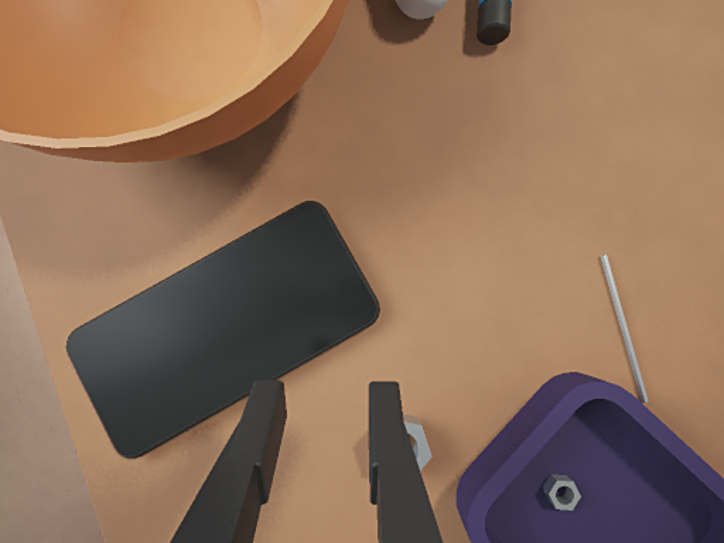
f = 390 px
- Give me the depth of the point at <429, 423>. Roughly is fine.
- 19cm.
- How far is the nut @ <567, 497> from me, looking through this camera? Roughly is fine.
- 18cm.
- how far is it the nut @ <567, 497> to the point at <300, 287>
Roughly is fine.
- 16cm.
- Find the depth of the phone @ <221, 328>. Roughly is fine.
- 19cm.
- How far apart are the tray @ <604, 467> and the point at <258, 267> in real space, point to point? Roughly is fine.
- 19cm.
- is the tray @ <604, 467> further away than 40cm from cam
Reply YES or NO.
- NO.
- What's the camera depth reading for the point at <362, 81>? Roughly is fine.
- 21cm.
- What's the range from the camera to the point at <37, 262>? Roughly is fine.
- 20cm.
